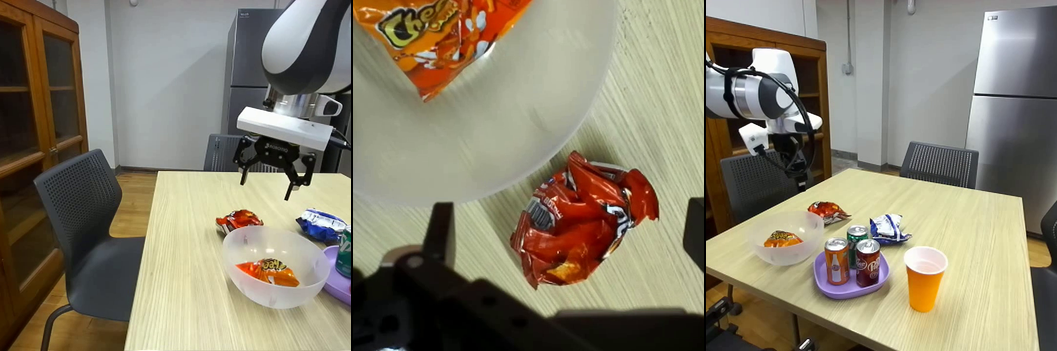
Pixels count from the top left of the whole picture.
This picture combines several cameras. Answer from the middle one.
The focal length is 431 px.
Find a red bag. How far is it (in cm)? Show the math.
Pixel: (580, 228)
Endpoints: (521, 264), (633, 169)
Span in the image = sqrt((633 - 521)**2 + (264 - 169)**2) = 147 px
Physical span ~ 11.7 cm
Distance from the camera = focal length * physical span / span in the image = 431 * 11.7 / 147 = 34.3 cm
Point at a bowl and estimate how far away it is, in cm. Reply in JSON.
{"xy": [380, 147], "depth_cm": 28.6}
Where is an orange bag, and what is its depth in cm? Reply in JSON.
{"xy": [441, 29], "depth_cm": 25.5}
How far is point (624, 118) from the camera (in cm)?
35.4
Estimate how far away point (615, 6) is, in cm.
24.6
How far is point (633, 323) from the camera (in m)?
0.095
